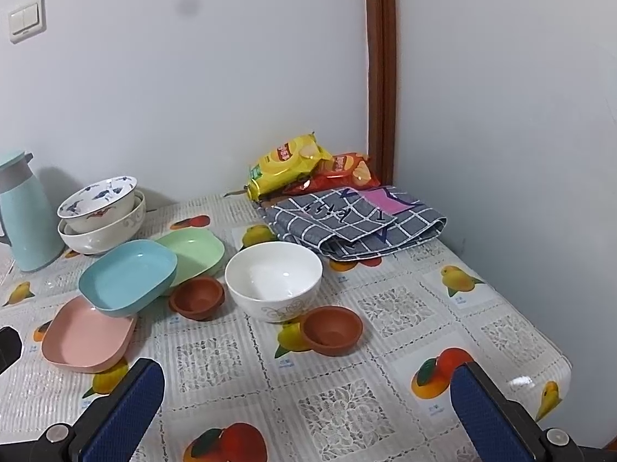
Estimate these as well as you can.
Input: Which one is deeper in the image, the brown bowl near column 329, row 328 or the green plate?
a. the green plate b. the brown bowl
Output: a. the green plate
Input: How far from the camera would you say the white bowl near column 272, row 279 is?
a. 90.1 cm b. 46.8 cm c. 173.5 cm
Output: b. 46.8 cm
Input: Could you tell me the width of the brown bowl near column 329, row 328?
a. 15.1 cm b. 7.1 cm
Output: b. 7.1 cm
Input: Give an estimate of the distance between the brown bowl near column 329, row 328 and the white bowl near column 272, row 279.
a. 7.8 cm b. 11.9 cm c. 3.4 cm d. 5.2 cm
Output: b. 11.9 cm
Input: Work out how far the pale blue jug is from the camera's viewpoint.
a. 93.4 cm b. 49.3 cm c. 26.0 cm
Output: b. 49.3 cm
